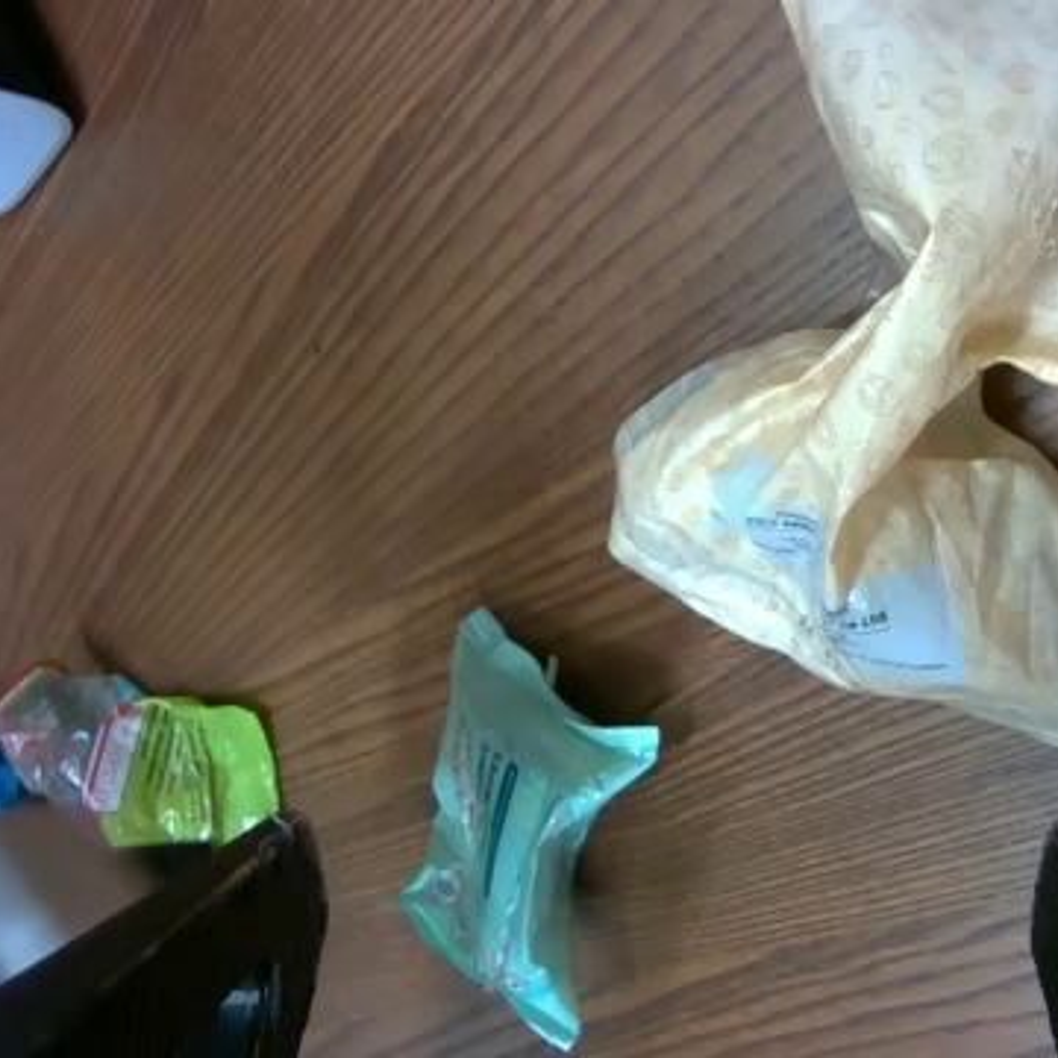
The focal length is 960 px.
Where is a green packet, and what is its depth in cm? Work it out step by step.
Pixel: (183, 774)
Edge pixels: (88, 773), (270, 766)
Size in the image = √((270 − 88)² + (773 − 766)²) = 182 px
Real size ≈ 8.1 cm
Distance from the camera = focal length × real size ÷ size in the image = 960 × 8.1 ÷ 182 = 42.7 cm
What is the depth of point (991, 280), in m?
0.15
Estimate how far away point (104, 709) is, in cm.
43.6
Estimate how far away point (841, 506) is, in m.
0.17
